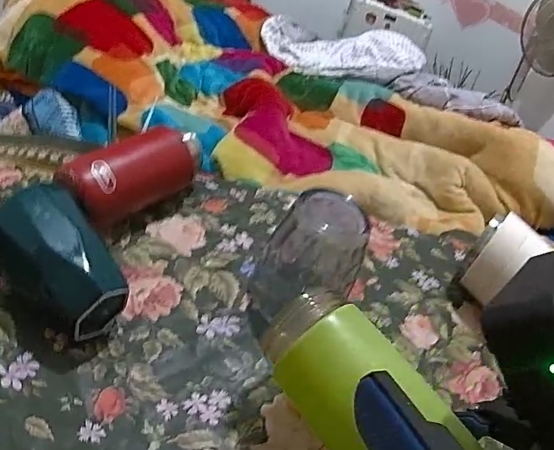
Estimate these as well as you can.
Tell me the distance from the viewpoint to point x=78, y=35. Round it. Answer: 64 centimetres
Tell me the distance from the viewpoint to point x=279, y=173. Round it. Answer: 61 centimetres
Tell me the distance from the viewpoint to point x=360, y=0. Round it. Answer: 169 centimetres
Tell me the distance from the viewpoint to point x=278, y=67. Round it. Answer: 88 centimetres
